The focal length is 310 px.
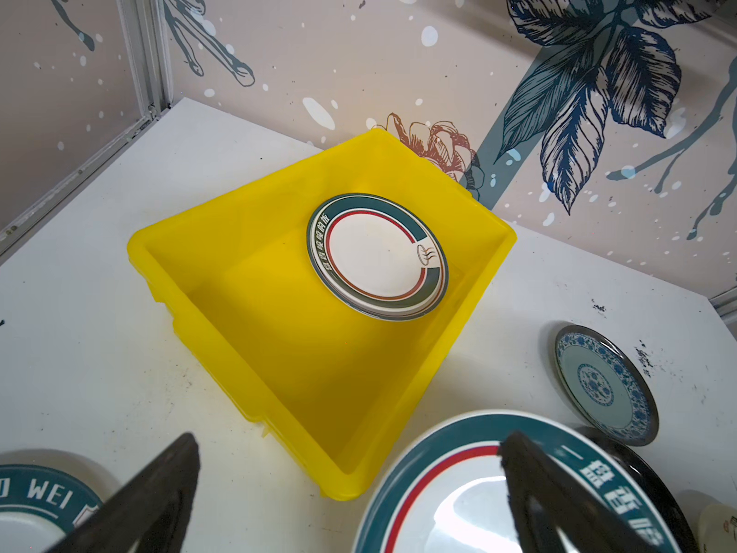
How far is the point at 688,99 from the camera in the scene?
47.6 centimetres

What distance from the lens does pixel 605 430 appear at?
401 mm

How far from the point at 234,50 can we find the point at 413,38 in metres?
0.273

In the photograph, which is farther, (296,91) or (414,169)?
(296,91)

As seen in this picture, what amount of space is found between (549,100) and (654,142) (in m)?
0.191

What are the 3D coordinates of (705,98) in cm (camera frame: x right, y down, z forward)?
(48.3, -24.1, 47.4)

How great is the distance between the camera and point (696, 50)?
43.5cm

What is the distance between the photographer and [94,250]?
0.310 m

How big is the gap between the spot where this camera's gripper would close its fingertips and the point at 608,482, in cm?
20.3

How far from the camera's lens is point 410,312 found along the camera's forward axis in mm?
375

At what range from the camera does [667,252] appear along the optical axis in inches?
26.30

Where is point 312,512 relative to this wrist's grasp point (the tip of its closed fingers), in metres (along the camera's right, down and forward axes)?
(-0.041, 0.133, 0.162)

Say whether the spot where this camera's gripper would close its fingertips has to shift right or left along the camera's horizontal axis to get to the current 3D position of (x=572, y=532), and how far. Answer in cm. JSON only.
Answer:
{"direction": "right", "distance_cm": 5.0}

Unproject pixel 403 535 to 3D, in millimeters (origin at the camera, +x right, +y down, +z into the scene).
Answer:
(21, 147, 194)

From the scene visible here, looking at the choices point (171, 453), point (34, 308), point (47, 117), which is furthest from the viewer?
point (47, 117)

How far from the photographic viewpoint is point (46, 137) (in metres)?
0.352

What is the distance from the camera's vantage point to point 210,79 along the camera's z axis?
0.493m

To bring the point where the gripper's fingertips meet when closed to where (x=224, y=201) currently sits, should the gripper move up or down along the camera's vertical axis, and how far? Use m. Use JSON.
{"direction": "up", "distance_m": 0.115}

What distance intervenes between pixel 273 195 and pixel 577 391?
0.450m

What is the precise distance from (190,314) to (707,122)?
0.736 metres

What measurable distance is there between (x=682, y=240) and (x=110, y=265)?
3.092 feet

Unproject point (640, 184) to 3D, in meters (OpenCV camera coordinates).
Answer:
(0.475, -0.152, 0.575)

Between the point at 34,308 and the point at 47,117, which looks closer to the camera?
the point at 34,308

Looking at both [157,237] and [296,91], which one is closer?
[157,237]

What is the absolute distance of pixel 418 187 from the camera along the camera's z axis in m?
0.468

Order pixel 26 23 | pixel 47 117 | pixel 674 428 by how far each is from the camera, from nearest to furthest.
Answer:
1. pixel 26 23
2. pixel 47 117
3. pixel 674 428

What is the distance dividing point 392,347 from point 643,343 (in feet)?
1.520
